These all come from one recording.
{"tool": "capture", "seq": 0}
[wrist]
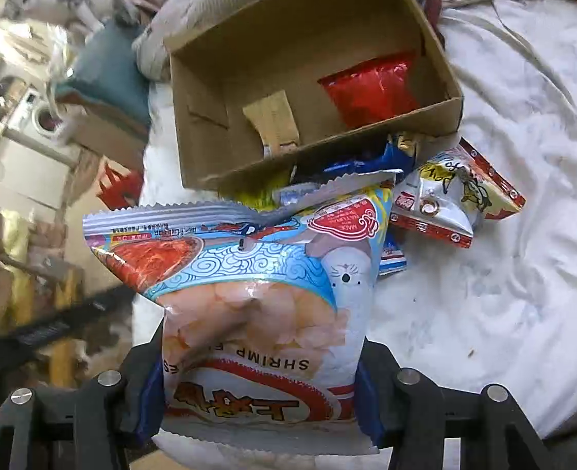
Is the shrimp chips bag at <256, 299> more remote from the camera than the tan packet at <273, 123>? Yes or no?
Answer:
No
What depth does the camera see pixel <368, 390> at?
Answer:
79 millimetres
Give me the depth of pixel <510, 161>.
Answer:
232 millimetres
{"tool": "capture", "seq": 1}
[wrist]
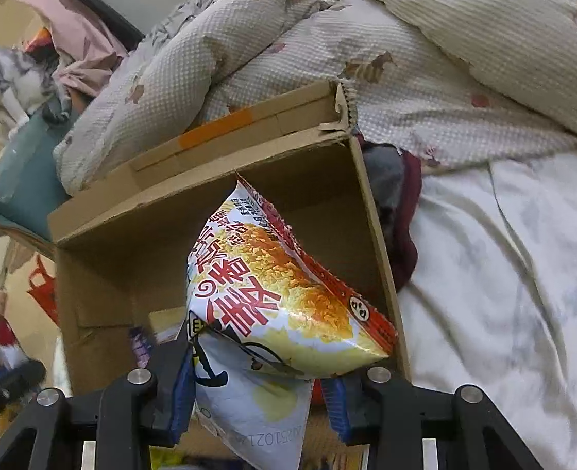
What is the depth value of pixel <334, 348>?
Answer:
76 millimetres
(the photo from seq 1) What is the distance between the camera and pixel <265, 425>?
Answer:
92 millimetres
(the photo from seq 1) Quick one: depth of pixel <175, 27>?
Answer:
922 millimetres
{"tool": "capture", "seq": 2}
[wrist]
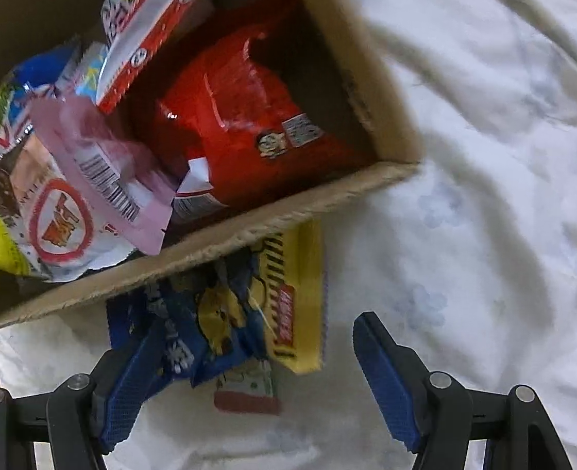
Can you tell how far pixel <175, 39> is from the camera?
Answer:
110 millimetres
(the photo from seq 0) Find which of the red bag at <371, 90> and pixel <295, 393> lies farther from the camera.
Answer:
The red bag at <371, 90>
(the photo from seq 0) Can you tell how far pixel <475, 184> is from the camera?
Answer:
208 millimetres
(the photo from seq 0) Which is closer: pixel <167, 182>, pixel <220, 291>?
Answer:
Pixel <220, 291>
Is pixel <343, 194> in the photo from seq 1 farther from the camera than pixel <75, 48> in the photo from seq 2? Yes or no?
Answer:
Yes
